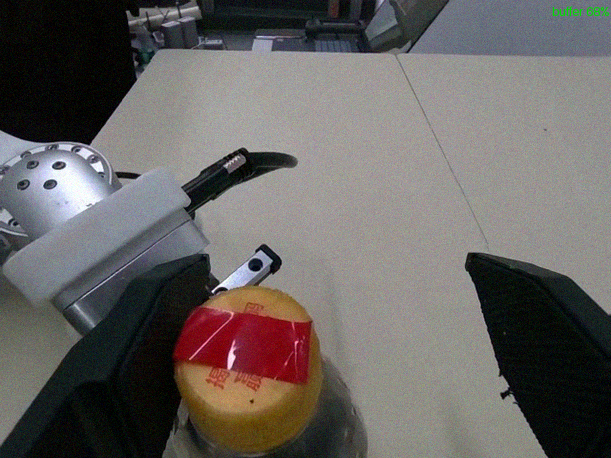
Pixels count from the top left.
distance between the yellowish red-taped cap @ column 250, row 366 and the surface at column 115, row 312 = 1.1 inches
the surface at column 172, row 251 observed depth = 5.5 inches
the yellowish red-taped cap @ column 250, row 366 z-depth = 3.0 inches
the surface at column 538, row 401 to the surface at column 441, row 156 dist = 14.5 inches
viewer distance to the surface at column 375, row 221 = 13.1 inches
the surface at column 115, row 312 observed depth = 2.7 inches
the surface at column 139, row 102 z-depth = 19.5 inches
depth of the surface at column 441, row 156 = 16.0 inches
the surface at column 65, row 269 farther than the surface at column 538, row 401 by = 1.9 inches
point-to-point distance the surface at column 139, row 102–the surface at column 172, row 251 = 17.0 inches
